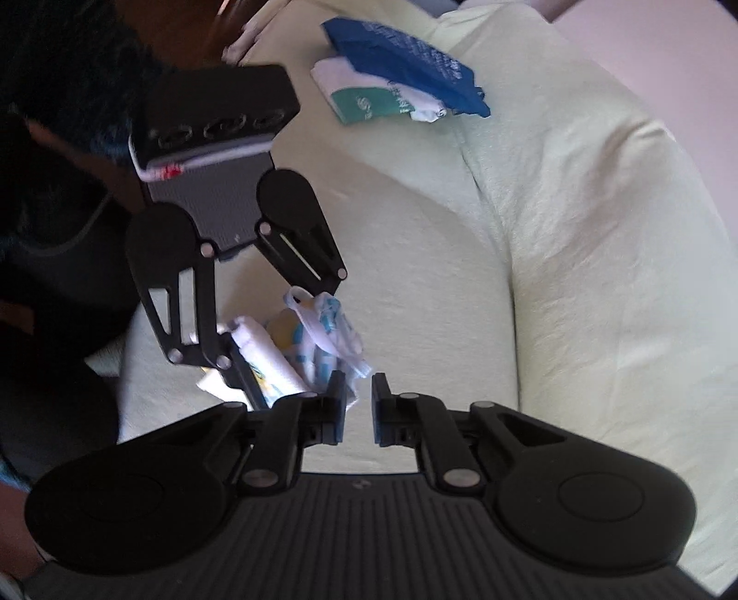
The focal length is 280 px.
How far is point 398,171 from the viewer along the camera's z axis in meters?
0.445

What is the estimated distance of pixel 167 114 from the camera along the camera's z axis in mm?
86

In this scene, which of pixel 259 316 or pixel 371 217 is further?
pixel 371 217

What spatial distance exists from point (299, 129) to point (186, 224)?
0.315 m

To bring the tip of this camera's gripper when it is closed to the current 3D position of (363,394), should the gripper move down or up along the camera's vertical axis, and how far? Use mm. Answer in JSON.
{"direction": "down", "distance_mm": 85}

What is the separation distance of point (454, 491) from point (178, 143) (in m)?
0.172

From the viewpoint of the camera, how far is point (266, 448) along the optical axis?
0.062 m

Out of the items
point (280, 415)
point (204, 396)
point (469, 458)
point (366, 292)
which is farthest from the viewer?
point (366, 292)

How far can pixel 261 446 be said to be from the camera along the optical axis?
63 millimetres

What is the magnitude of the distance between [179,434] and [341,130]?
453 mm

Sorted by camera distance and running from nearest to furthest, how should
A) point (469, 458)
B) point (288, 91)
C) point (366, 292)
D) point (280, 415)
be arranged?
point (469, 458) → point (280, 415) → point (288, 91) → point (366, 292)

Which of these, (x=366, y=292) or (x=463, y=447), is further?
(x=366, y=292)

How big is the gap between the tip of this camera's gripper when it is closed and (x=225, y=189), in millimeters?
128

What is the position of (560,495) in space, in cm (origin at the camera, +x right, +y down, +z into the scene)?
(4.0, 4.1, 3.8)

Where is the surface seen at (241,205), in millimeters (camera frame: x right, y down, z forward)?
(-71, -53, 148)

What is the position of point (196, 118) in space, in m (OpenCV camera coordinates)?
(-0.078, -0.083, 0.096)

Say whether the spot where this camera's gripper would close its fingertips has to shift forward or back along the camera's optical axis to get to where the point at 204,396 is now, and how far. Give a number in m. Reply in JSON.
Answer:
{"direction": "forward", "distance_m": 0.108}

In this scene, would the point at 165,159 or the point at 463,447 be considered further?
the point at 165,159

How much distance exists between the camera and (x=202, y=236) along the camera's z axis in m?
0.132

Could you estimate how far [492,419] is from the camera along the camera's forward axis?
0.076 m

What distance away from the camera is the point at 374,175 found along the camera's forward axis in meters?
0.419

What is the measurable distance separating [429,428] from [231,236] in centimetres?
13.5

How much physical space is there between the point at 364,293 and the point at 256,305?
0.144 m

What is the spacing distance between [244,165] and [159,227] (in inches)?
2.51

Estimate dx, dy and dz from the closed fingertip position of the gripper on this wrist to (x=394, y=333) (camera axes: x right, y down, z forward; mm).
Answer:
(38, 10, 255)

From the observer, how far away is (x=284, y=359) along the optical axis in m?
0.156

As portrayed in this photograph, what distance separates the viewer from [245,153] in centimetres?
14.8
